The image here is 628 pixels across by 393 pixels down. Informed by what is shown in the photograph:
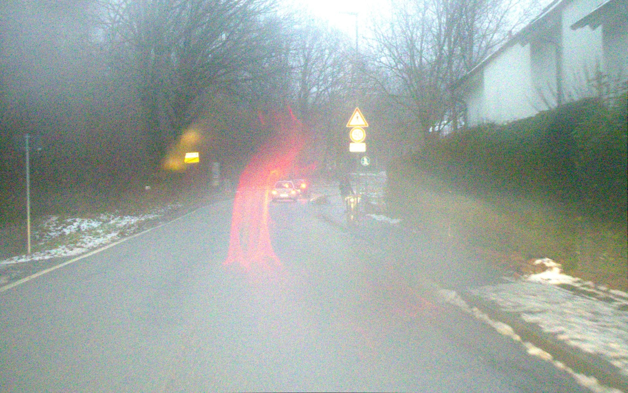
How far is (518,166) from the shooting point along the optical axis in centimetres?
1725

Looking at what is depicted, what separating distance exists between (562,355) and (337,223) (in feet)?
112

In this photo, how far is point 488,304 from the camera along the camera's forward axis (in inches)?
512

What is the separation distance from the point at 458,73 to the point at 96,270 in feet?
100

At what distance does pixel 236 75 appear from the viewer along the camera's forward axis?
67.1 metres

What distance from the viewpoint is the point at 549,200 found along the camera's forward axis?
15404mm

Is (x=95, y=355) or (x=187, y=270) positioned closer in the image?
(x=95, y=355)

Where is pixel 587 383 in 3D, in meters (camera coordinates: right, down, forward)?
(2.08, 1.43, 8.45)

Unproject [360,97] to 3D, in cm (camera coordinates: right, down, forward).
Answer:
(185, -364, 4305)

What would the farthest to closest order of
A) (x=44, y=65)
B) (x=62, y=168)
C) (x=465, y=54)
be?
(x=465, y=54)
(x=62, y=168)
(x=44, y=65)

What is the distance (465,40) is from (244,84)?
22.1 metres

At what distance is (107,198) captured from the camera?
43.3 meters

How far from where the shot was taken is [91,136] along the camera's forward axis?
42196mm

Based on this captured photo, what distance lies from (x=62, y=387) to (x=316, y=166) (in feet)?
115

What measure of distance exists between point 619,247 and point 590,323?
300cm

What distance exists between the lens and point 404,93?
42.8m

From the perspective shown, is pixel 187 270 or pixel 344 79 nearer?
pixel 187 270

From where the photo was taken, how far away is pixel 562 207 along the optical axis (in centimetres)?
1477

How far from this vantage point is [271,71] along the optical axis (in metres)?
60.4

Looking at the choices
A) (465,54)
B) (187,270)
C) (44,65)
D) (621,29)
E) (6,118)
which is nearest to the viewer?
(187,270)

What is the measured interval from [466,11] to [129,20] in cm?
1619

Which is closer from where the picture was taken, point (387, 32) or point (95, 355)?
point (95, 355)

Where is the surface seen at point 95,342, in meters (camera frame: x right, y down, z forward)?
(-2.07, 1.42, 10.69)
